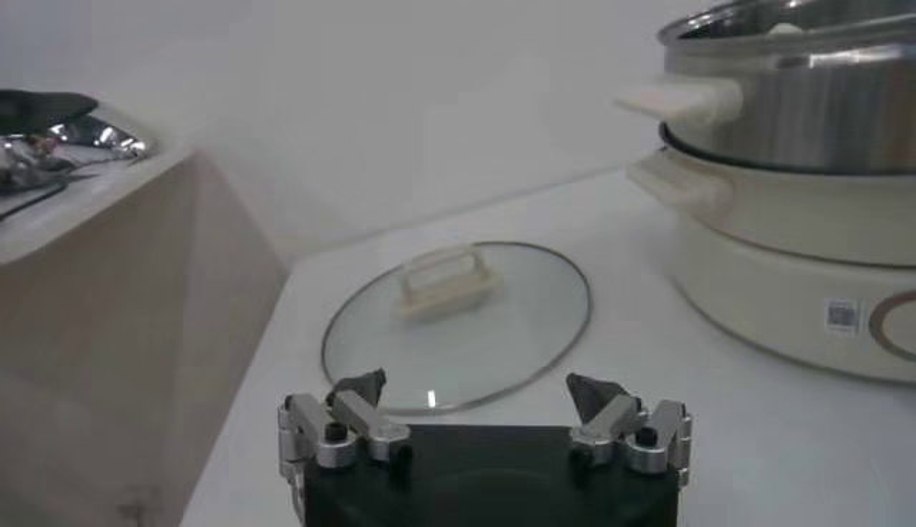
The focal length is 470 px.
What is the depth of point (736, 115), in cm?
27.4
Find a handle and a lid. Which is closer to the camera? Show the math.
Handle: pixel (697, 100), depth ≈ 27.4 cm
Lid: pixel (473, 317), depth ≈ 47.3 cm
Compare the depths: 27.4 < 47.3
Closer: handle
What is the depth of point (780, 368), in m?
0.330
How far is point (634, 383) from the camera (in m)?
0.353
